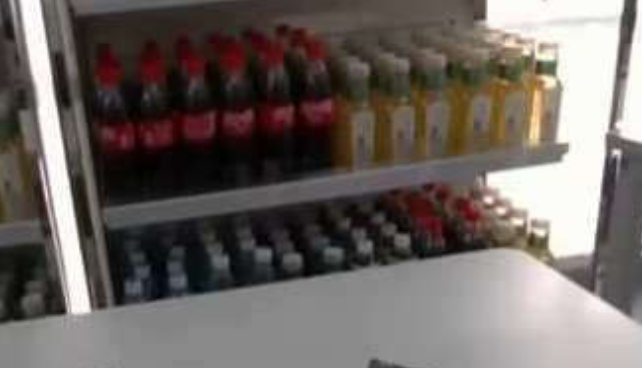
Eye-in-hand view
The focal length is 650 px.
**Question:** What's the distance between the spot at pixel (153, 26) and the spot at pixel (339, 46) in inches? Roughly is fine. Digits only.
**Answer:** 16

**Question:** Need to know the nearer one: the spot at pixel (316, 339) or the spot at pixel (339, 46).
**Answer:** spot at pixel (316, 339)

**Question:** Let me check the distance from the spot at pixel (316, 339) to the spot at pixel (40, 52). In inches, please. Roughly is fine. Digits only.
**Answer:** 25

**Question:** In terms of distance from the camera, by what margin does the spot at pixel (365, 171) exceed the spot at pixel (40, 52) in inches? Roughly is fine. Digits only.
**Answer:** 13

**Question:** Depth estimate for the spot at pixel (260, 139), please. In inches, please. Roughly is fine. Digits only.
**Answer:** 46

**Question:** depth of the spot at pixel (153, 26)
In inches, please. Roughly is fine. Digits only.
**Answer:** 54

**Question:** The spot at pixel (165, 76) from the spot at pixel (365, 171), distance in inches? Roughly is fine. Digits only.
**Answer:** 16

